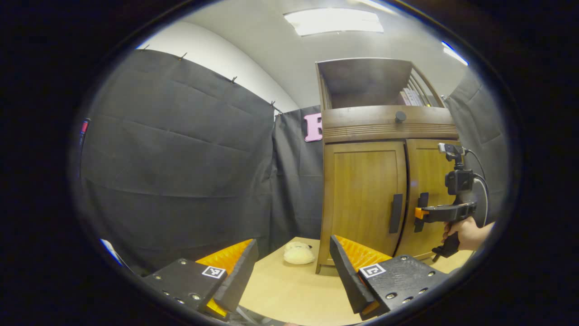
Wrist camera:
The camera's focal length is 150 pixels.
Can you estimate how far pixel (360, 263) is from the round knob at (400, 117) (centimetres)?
27.5 centimetres.

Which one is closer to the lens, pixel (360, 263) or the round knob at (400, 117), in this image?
Pixel (360, 263).

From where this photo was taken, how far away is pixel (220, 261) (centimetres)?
7.4 centimetres.

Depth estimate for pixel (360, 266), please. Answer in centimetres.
6.5 centimetres.

